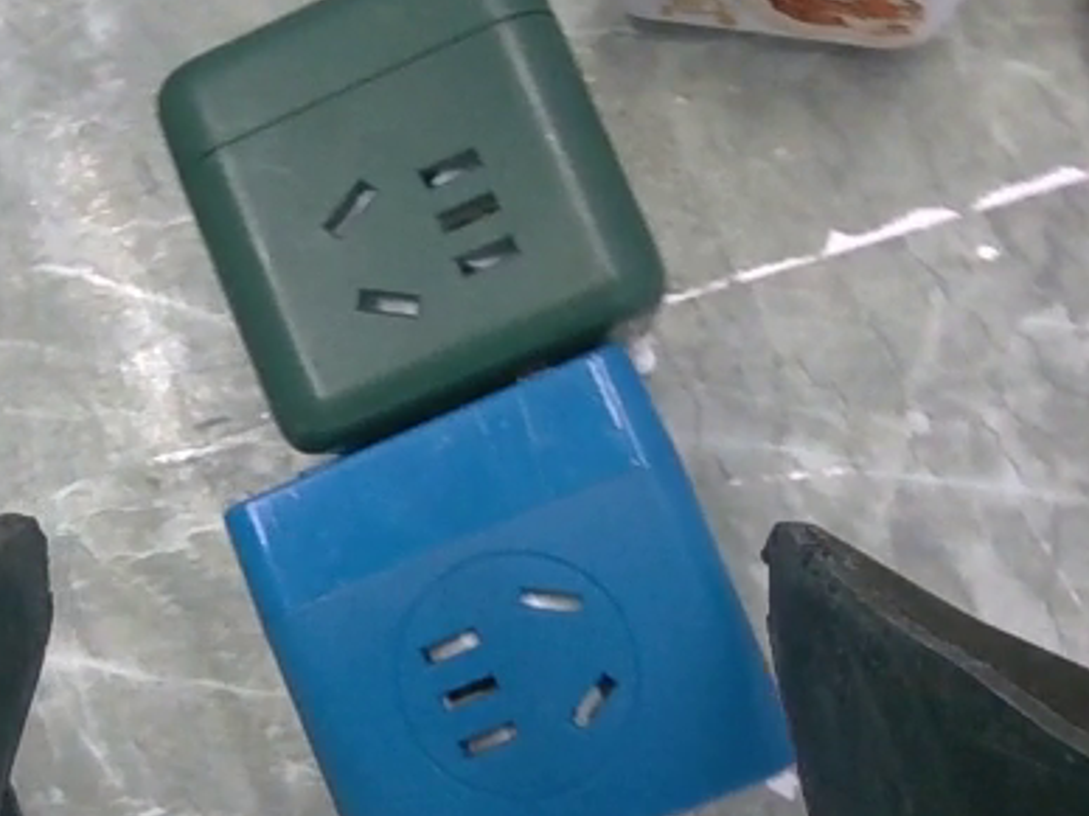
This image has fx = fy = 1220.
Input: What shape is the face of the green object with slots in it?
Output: It is roughly square with rounded corners.
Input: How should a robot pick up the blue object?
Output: Grip it gently by opposite sides, avoiding the slots
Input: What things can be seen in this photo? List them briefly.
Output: Two socket cubes, dark gripper fingers, part of a pale object, a marbled surface
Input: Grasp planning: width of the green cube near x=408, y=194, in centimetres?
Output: 5.5
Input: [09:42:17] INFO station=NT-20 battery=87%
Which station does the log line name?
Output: NT-20
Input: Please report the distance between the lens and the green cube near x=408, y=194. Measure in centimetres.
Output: 16.1
